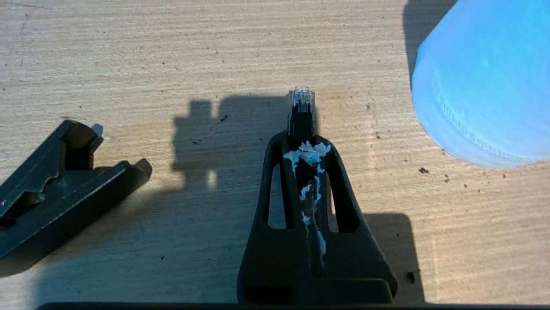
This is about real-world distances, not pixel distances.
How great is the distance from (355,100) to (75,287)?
15.4 centimetres

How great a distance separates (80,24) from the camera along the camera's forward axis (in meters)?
0.149

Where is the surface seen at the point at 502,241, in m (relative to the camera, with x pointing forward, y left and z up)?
(0.123, -0.101, -0.037)

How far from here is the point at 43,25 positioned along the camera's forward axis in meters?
0.148

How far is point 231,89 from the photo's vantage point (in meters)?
0.143

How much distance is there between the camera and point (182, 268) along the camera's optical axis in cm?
11.6

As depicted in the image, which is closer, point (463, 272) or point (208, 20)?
point (463, 272)

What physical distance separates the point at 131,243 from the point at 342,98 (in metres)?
0.120

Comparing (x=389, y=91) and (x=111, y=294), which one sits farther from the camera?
(x=389, y=91)

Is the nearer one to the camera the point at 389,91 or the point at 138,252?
the point at 138,252

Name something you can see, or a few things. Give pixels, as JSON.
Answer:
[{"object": "dark block", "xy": [64, 184]}, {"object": "white paper roll", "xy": [486, 81]}]

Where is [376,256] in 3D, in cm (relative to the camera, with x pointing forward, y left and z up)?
(7.7, -2.8, -2.7)

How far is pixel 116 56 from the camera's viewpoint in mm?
145

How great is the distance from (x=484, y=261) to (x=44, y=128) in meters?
0.211

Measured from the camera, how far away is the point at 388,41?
155 mm

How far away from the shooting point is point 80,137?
123 millimetres

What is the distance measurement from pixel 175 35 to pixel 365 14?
107 millimetres

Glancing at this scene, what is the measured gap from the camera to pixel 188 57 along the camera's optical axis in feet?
0.479
